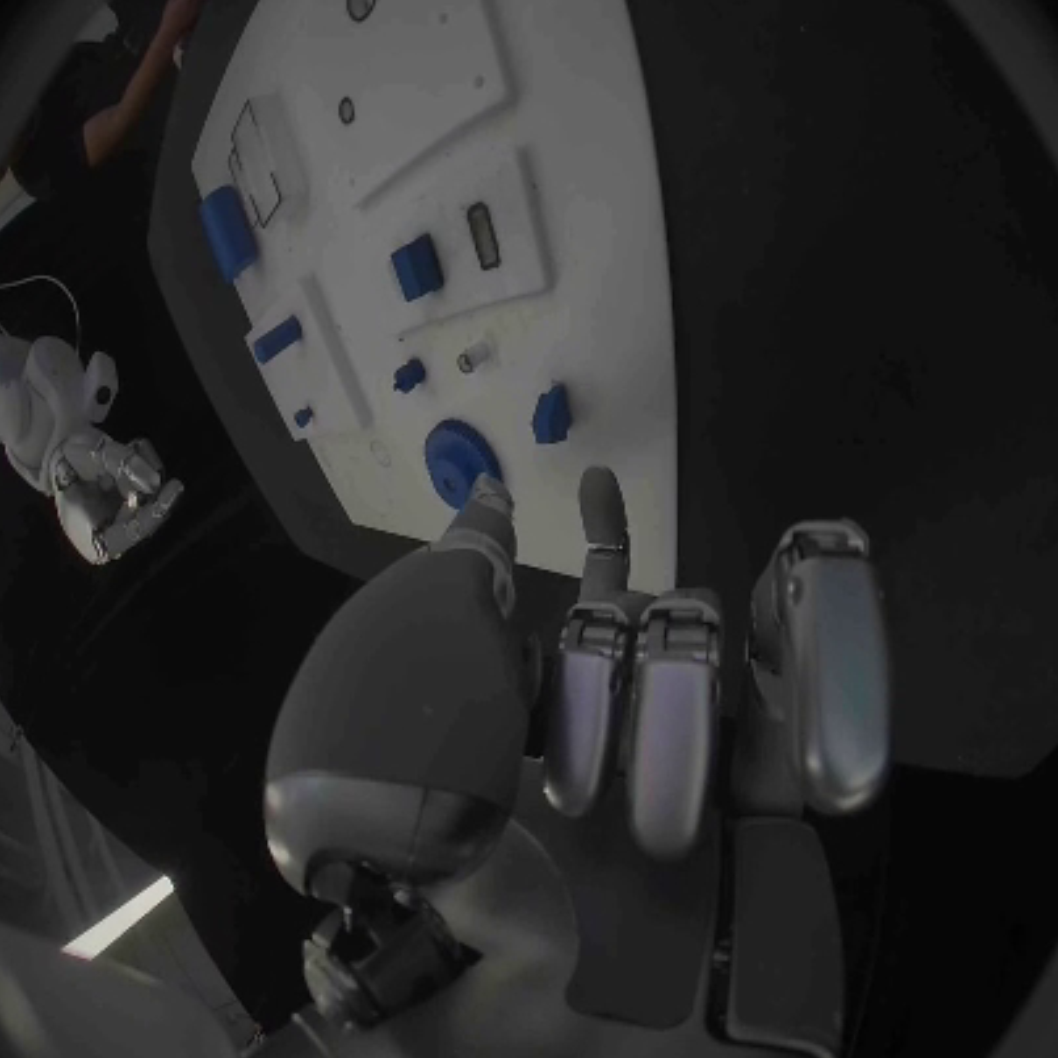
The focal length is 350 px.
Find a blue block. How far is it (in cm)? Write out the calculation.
Location: (413, 261)
Edges: (408, 241), (426, 294)
Size in pixels = √((426 − 408)² + (294 − 241)²) = 56 px
Real size ≈ 2.4 cm
Depth = focal length × real size ÷ size in pixels = 350 × 2.4 ÷ 56 = 15.0 cm
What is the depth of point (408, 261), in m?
0.141
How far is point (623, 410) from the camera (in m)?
0.169
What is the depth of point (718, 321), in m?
0.126
